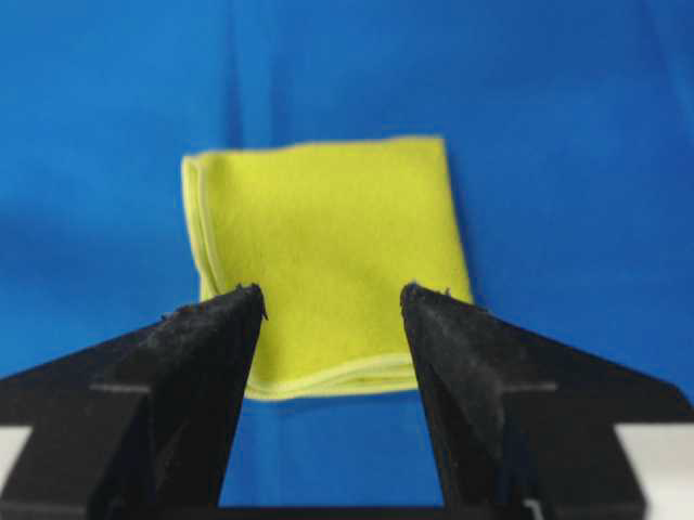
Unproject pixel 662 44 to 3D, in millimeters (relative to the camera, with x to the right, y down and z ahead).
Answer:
(210, -148, 462)

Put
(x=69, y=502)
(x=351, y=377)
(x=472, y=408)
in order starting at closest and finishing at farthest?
1. (x=69, y=502)
2. (x=472, y=408)
3. (x=351, y=377)

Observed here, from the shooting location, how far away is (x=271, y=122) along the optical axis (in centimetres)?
43.8

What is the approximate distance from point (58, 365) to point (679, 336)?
14.27 inches

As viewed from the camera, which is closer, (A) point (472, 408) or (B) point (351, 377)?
(A) point (472, 408)

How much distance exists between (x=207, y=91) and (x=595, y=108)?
245 mm

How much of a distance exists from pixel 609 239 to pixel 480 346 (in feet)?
1.076

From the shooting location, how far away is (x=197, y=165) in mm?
392

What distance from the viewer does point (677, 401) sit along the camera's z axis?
0.275ft

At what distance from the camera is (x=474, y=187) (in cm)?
41.9

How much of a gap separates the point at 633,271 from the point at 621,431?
13.57 inches

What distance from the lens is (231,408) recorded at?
12.8 cm

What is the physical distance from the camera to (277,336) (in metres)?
0.369

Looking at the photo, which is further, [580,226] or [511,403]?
[580,226]

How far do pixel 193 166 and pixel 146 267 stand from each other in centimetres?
6.3

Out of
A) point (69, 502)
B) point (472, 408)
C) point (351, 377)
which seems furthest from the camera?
point (351, 377)

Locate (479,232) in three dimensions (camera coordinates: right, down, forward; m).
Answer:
(0.079, -0.022, 0.408)

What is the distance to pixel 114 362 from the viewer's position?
95 millimetres

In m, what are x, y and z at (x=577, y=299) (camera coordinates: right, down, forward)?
(0.130, 0.016, 0.390)

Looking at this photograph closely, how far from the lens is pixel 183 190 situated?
392 mm

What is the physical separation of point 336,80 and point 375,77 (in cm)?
2.5

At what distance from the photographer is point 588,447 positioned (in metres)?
0.078

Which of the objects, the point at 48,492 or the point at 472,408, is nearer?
the point at 48,492
